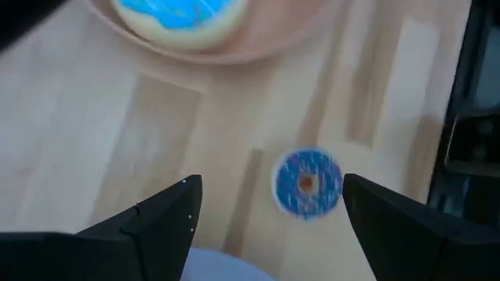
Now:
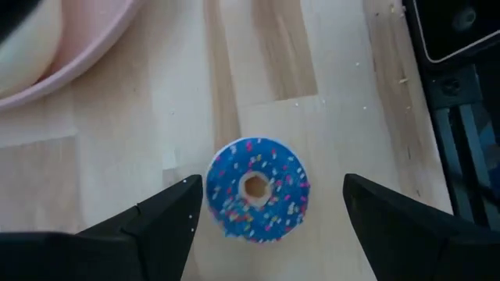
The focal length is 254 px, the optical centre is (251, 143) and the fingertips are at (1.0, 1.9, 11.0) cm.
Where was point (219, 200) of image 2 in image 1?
[282, 182]
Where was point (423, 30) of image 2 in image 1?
[450, 144]
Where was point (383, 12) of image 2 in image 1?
[432, 119]
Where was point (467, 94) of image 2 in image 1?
[454, 192]
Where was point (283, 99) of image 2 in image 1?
[349, 139]
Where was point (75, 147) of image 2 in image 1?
[199, 103]
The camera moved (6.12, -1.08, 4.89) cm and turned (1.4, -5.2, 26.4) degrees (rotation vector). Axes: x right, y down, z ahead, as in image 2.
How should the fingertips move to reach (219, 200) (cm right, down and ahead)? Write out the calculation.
In image 1: (282, 182)
Lens distortion: small
Without the rotation = (282, 182) rotated by (-1.4, 5.2, -26.4) degrees = (321, 165)
Shift in x = 321 − 219 = 102 px
Pixels from centre = 321 − 251 = 70 px
Depth = (focal length × move right − pixels from centre × move ahead) ÷ shift = (254 × 6.12 − 70 × 4.89) ÷ 102 = (1554.48 − 342.3) ÷ 102 = 1212.18 ÷ 102 = 11.9 cm
Right of the camera = (x − centre x) × depth ÷ focal length = (219 − 251) × 11.9 ÷ 254 = -1.5 cm
Down from the camera = (y − centre y) × depth ÷ focal length = (200 − 143) × 11.9 ÷ 254 = 2.7 cm
From the fingertips = (right, down, depth) − fingertips = (-1.5, 2.7, 11.9) − (1.0, 1.9, 11.0) = (-2.5, 0.8, 0.9) cm
Would the fingertips close on that exact spot? maybe
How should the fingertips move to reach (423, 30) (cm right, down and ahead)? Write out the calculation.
In image 1: (450, 144)
Lens distortion: small
Without the rotation = (450, 144) rotated by (-1.4, 5.2, -26.4) degrees = (467, 50)
Shift in x = 467 − 423 = 44 px
Pixels from centre = 467 − 251 = 216 px
Depth = (focal length × move right − pixels from centre × move ahead) ÷ shift = (254 × 6.12 − 216 × 4.89) ÷ 44 = (1554.48 − 1056.24) ÷ 44 = 498.24 ÷ 44 = 11.3 cm
Right of the camera = (x − centre x) × depth ÷ focal length = (423 − 251) × 11.3 ÷ 254 = 7.7 cm
Down from the camera = (y − centre y) × depth ÷ focal length = (30 − 143) × 11.3 ÷ 254 = -5.0 cm
From the fingertips = (right, down, depth) − fingertips = (7.7, -5.0, 11.3) − (1.0, 1.9, 11.0) = (6.7, -6.9, 0.3) cm
Would the fingertips close on that exact spot? no
